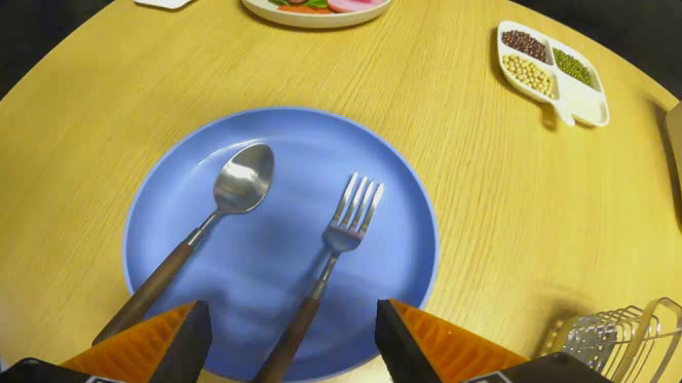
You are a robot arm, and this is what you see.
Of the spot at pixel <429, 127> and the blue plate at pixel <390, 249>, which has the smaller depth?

the blue plate at pixel <390, 249>

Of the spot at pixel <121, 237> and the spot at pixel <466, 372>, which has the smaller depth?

the spot at pixel <466, 372>

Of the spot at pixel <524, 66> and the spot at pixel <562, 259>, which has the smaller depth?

the spot at pixel <562, 259>

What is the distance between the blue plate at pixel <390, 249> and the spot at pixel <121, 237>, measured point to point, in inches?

roughly 8.0 inches

